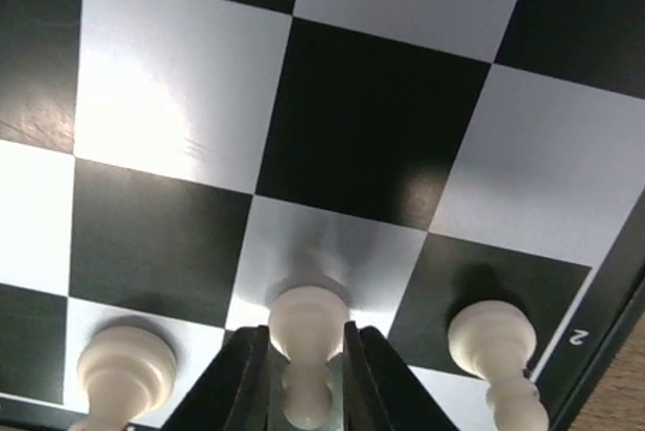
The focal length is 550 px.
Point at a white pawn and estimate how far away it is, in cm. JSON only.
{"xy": [491, 337], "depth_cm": 10.0}
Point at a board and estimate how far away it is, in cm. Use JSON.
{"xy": [419, 68], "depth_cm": 8.6}
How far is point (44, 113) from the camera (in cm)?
9.2
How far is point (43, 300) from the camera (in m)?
0.11
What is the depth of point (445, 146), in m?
0.09
